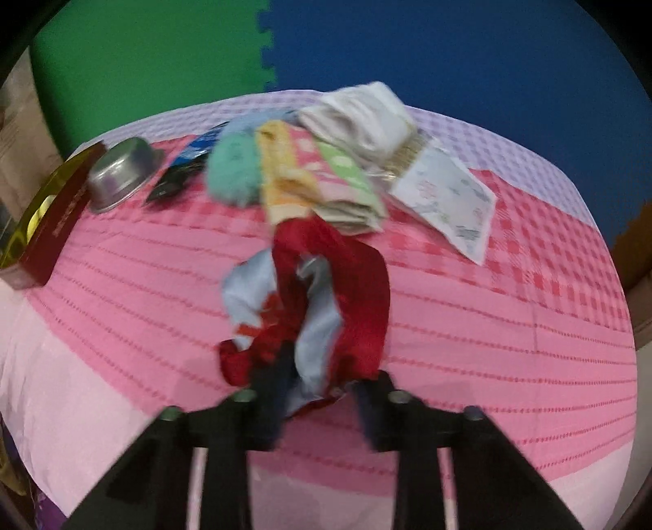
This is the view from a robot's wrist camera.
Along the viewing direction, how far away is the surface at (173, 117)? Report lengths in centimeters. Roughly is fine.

About 34 cm.

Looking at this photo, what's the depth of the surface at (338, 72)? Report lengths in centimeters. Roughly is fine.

Looks like 30 cm.

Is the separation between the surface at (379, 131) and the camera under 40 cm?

yes

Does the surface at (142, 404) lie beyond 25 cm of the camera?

no

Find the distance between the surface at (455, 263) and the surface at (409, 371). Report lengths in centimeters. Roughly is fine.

8 cm or so.

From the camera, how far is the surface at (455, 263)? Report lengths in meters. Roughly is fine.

I'd say 0.16 m.

